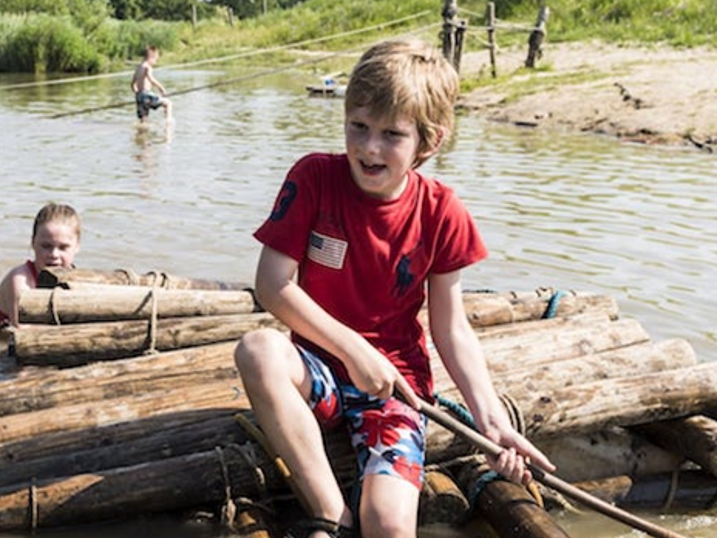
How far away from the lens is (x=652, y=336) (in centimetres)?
585

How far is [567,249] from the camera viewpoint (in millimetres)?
7876

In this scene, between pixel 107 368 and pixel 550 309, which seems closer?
pixel 107 368

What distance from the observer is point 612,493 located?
383cm

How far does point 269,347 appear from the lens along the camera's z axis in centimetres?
309

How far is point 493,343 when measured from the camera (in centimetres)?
428

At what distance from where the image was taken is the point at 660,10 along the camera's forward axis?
24509mm

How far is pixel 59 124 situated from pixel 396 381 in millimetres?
14430

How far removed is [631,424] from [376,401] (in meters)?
1.13

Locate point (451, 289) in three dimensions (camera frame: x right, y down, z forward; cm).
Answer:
(31, 7, 340)

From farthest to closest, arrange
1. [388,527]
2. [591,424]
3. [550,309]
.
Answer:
[550,309]
[591,424]
[388,527]

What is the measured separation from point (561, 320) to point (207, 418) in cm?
191

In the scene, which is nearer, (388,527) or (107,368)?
(388,527)

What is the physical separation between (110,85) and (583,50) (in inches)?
471

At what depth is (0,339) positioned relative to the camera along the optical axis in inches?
222

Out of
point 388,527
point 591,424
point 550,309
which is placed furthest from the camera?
point 550,309

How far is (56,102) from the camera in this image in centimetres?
2046

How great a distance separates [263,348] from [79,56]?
30.1m

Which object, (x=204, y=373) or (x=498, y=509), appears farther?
(x=204, y=373)

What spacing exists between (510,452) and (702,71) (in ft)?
48.3

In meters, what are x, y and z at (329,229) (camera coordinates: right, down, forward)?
(-0.09, -0.12, 3.23)

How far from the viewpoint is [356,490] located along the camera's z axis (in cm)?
317

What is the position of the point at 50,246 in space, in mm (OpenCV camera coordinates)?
(-1651, -120, 5467)
